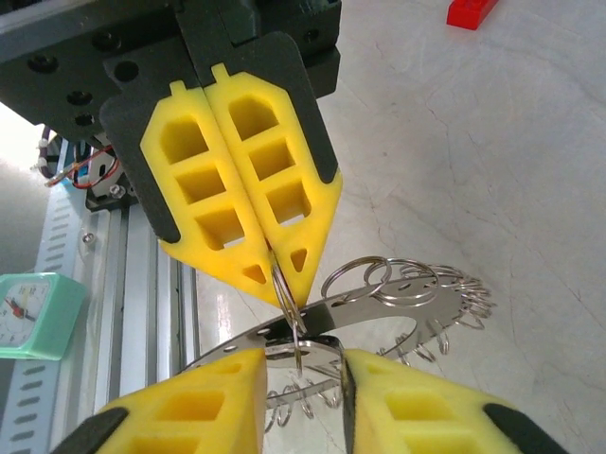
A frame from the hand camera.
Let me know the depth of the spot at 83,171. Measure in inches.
14.5 inches
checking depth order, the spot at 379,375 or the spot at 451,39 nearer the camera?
the spot at 379,375
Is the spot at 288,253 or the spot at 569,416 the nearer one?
the spot at 288,253
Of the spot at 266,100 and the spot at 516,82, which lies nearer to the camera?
the spot at 266,100
